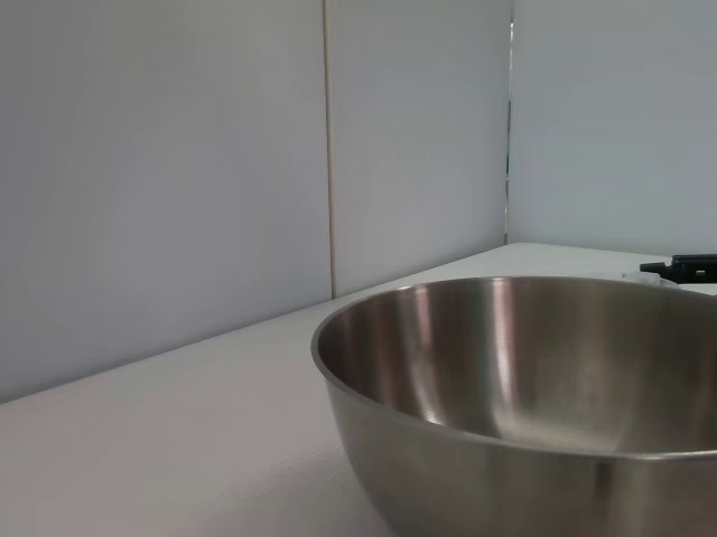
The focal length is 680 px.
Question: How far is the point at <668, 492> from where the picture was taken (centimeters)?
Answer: Looks like 20.0 centimeters.

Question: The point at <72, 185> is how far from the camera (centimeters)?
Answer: 49.5 centimeters or so.

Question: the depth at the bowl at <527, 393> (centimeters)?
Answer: About 39.9 centimeters.

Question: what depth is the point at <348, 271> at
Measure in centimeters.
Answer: The point at <348, 271> sits about 73.8 centimeters away.

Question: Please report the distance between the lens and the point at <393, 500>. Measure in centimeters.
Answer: Roughly 25.5 centimeters.

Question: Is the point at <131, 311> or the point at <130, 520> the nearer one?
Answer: It's the point at <130, 520>.

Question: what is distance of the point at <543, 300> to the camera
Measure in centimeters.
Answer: 40.2 centimeters, roughly.

